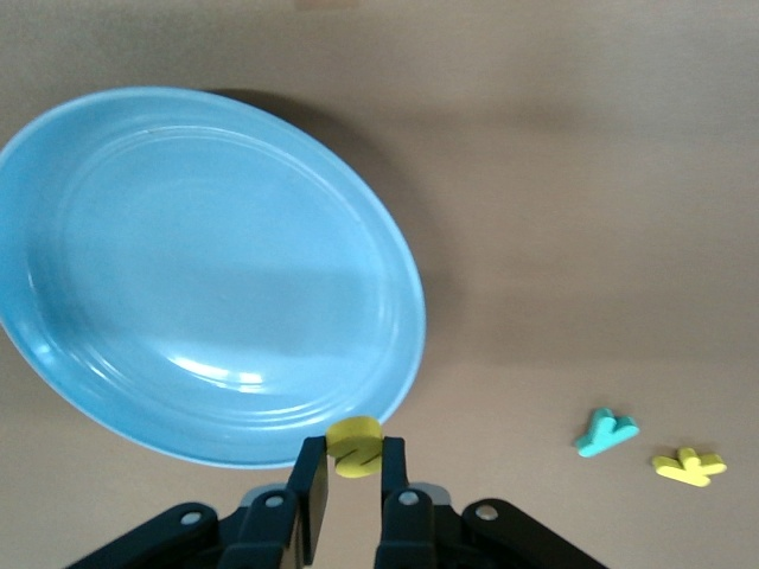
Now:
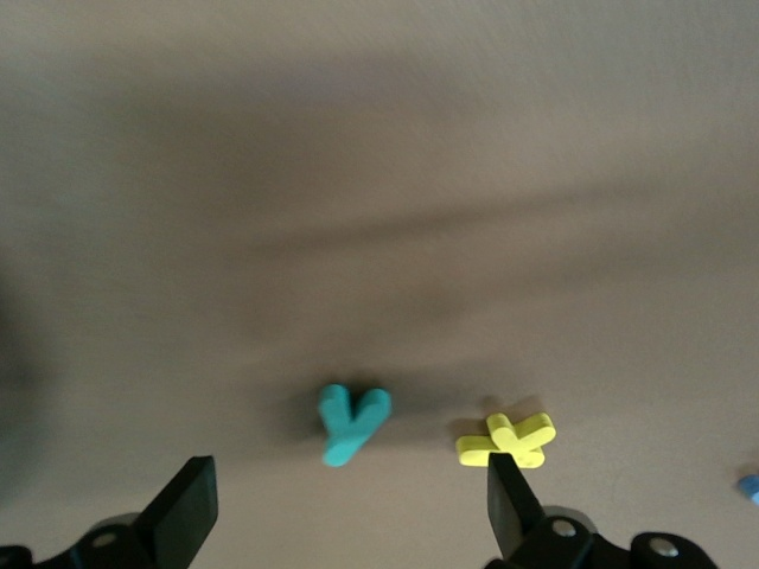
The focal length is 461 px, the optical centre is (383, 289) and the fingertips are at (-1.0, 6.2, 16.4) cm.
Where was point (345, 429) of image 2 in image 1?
[604, 437]
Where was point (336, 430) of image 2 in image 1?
[598, 436]
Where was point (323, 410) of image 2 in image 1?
[598, 422]
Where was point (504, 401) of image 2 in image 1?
[696, 440]
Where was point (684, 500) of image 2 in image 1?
out of view
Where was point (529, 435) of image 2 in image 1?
[708, 466]
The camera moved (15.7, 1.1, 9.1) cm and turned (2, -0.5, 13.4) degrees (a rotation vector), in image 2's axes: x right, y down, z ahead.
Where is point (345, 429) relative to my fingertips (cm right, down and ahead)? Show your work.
In image 1: (604, 437)
Lens distortion: small
With the camera's turn undone = (604, 437) rotated by (-2, 0.5, -13.4) degrees = (642, 399)
Parallax in x = 642 - 345 = 297 px
Pixels from centre = 642 - 383 = 259 px
Depth = (focal length · move right - pixels from centre · move ahead) / parallax = (461 · 15.7 - 259 · 9.1) / 297 = (7237.7 - 2356.9) / 297 = 4880.8 / 297 = 16.4 cm
Right of the camera = (x - centre x) · depth / focal length = (345 - 383) · 16.4 / 461 = -1.4 cm
Down from the camera = (y - centre y) · depth / focal length = (429 - 289) · 16.4 / 461 = 5.0 cm
From the fingertips = (right, down, depth) - fingertips = (-1.4, 5.0, 16.4) - (-1.0, 6.2, 16.4) = (-0.4, -1.2, 0.0) cm
Between the fingers? maybe
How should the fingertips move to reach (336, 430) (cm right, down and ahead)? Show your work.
In image 1: (598, 436)
Lens distortion: small
With the camera's turn undone = (598, 436) rotated by (-2, 0.5, -13.4) degrees = (636, 399)
Parallax in x = 636 - 336 = 300 px
Pixels from centre = 636 - 383 = 253 px
Depth = (focal length · move right - pixels from centre · move ahead) / parallax = (461 · 15.7 - 253 · 9.1) / 300 = (7237.7 - 2302.3) / 300 = 4935.4 / 300 = 16.5 cm
Right of the camera = (x - centre x) · depth / focal length = (336 - 383) · 16.5 / 461 = -1.7 cm
Down from the camera = (y - centre y) · depth / focal length = (430 - 289) · 16.5 / 461 = 5.0 cm
From the fingertips = (right, down, depth) - fingertips = (-1.7, 5.0, 16.5) - (-1.0, 6.2, 16.4) = (-0.7, -1.2, 0.1) cm
Between the fingers? maybe
